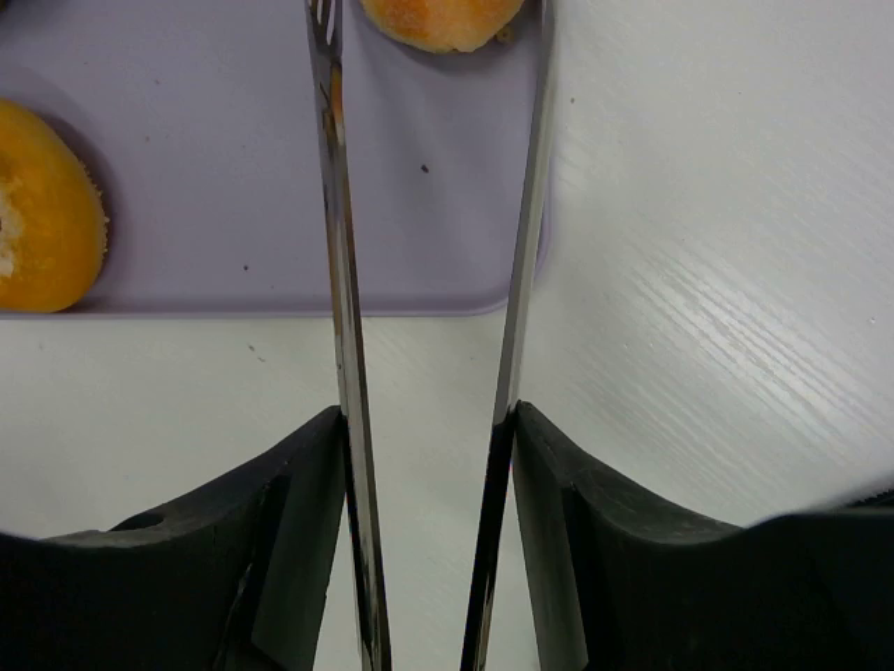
- Does the end effector have to travel left to line up with the bun near <50, 208>?
a. No
b. Yes
- b. Yes
- How far is the bun near <50, 208> beyond where the jaws currently end, along the gripper axis?
a. 11 centimetres
b. 21 centimetres
c. 3 centimetres
d. 5 centimetres
- a. 11 centimetres
